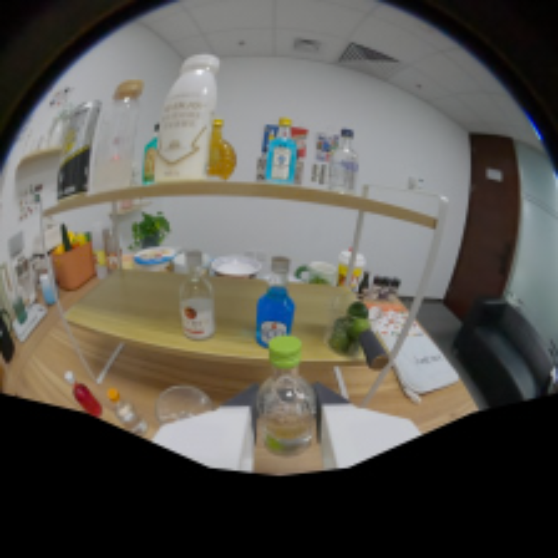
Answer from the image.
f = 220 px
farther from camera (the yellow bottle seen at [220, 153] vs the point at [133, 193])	the yellow bottle seen at [220, 153]
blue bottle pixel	[280, 155]
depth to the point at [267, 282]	38.9 cm
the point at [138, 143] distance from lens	113.4 cm
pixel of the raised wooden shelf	[250, 190]
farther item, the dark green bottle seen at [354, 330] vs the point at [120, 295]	the point at [120, 295]
